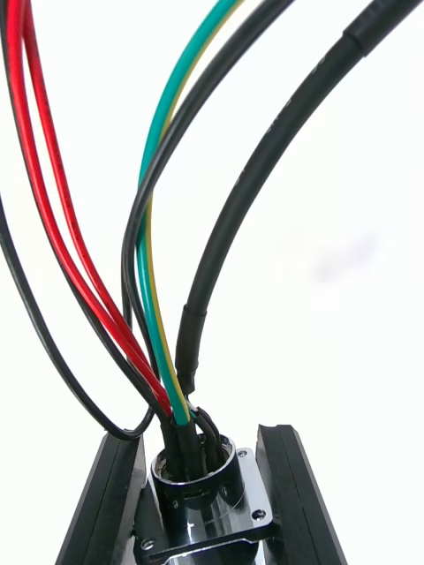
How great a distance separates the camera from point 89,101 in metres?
0.163

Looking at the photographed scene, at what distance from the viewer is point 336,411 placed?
0.171 m

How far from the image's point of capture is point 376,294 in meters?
0.156

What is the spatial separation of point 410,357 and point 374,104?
11.2 cm

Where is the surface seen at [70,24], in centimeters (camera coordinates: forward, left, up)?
(15.7, 6.4, 11.8)

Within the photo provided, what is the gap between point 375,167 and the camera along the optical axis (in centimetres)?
14.5

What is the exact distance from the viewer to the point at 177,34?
0.490 ft

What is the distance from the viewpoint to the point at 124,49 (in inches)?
6.10

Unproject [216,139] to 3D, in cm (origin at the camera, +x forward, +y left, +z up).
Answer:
(15.6, -0.3, 6.4)

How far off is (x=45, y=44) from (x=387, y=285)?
0.194 m

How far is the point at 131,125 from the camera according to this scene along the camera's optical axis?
16.2 centimetres

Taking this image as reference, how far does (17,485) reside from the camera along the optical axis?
0.228 metres

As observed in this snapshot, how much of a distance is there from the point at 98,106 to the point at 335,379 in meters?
0.173

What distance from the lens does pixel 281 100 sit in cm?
14.7

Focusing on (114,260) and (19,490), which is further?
(19,490)

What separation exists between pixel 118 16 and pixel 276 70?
7.5 cm

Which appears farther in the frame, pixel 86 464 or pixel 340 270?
pixel 86 464

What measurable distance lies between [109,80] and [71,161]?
0.139ft

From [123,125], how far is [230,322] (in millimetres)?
108

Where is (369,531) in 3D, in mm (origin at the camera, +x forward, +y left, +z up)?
(182, -85, -134)

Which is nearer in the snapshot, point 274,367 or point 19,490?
point 274,367
